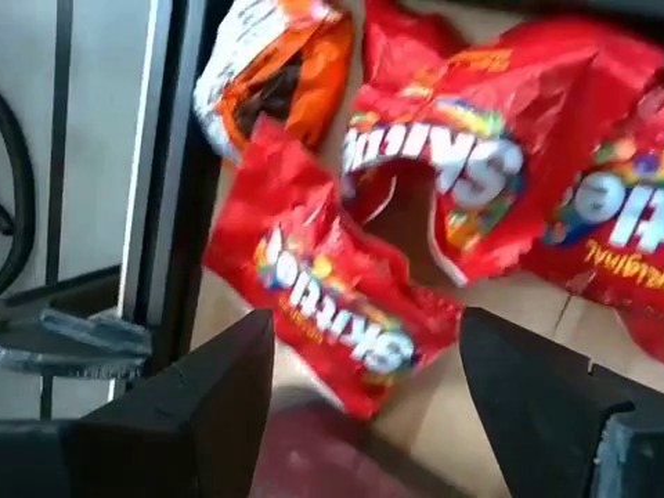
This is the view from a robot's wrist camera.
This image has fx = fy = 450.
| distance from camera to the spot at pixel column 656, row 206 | 9.2cm |
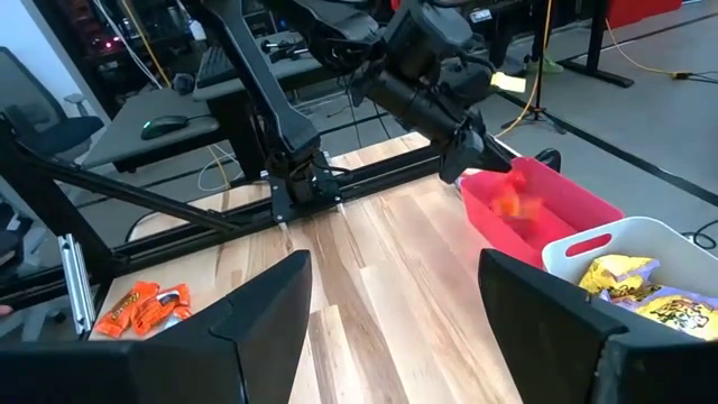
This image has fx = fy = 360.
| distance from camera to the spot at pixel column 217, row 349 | 5.3cm |
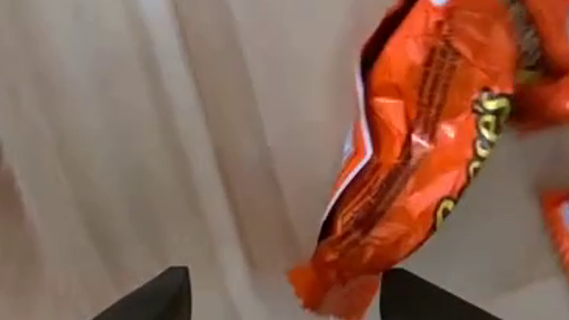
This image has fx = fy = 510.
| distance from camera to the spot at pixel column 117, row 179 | 11.0cm |
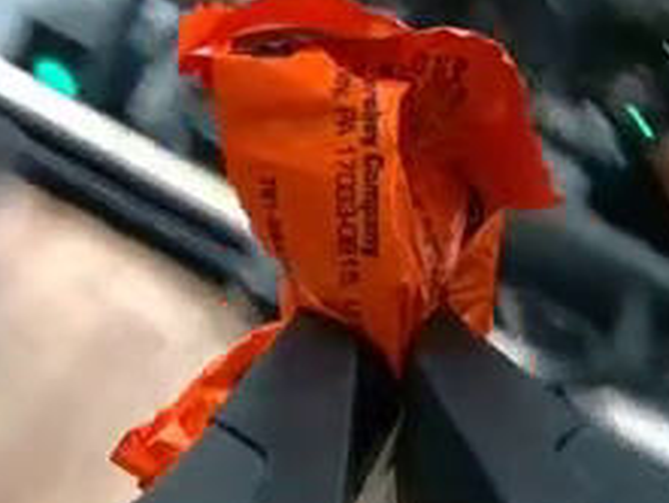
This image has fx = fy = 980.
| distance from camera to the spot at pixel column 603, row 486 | 6.8cm |
